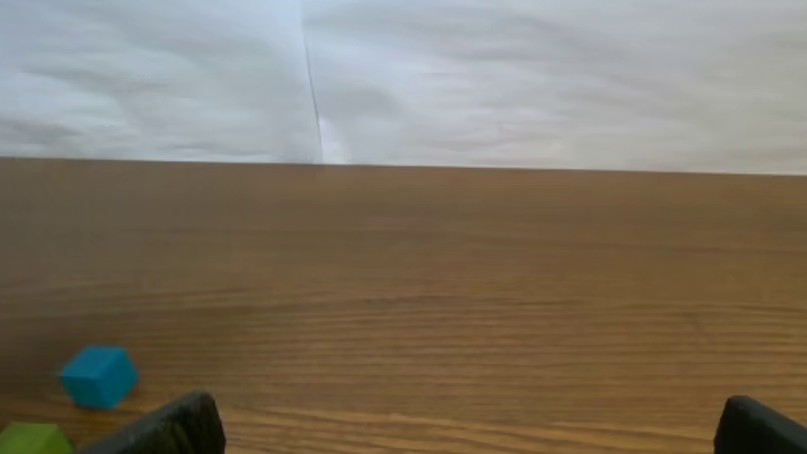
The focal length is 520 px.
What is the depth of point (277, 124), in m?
0.63
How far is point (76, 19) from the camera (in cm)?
58.0
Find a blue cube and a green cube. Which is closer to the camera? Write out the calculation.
Blue cube: pixel (98, 374), depth ≈ 31.2 cm
Green cube: pixel (24, 450), depth ≈ 26.2 cm
Comparison: 26.2 < 31.2
Closer: green cube
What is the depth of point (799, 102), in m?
0.56
